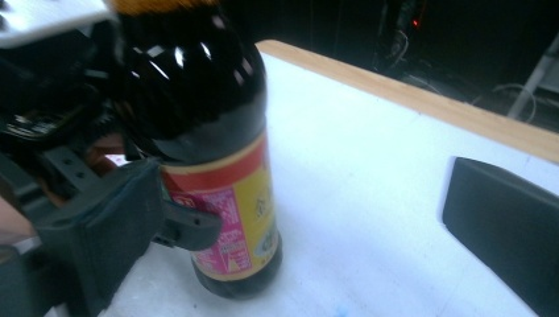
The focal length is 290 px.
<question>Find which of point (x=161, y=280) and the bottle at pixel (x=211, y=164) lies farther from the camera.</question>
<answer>point (x=161, y=280)</answer>
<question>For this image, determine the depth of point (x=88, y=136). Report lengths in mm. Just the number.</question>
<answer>145</answer>
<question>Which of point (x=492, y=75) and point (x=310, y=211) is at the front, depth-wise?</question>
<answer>point (x=310, y=211)</answer>
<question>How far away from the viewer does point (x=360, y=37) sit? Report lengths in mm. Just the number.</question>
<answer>1422</answer>
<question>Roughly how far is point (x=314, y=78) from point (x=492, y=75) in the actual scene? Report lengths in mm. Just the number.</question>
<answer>1484</answer>
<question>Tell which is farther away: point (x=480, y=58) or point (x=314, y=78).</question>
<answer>point (x=480, y=58)</answer>
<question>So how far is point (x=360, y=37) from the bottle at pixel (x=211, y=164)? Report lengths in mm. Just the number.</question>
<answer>1501</answer>
